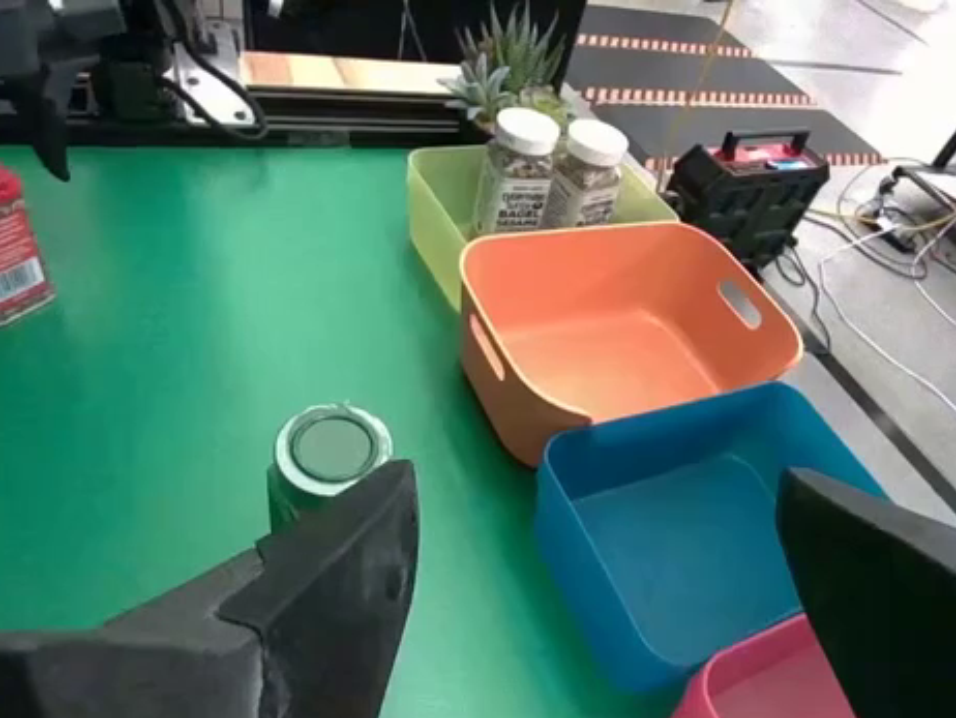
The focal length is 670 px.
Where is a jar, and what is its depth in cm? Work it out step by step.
Position in the image: (518, 164)
Opposite edges: (483, 167), (548, 180)
Span in pixels = √((548 − 483)² + (180 − 167)²) = 66 px
Physical span ≈ 4.9 cm
Depth = focal length × physical span / span in pixels = 670 × 4.9 / 66 = 49.7 cm
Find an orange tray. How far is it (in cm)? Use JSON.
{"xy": [623, 323], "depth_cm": 52.0}
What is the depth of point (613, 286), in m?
0.501
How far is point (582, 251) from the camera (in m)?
0.463
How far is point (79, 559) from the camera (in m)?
0.308
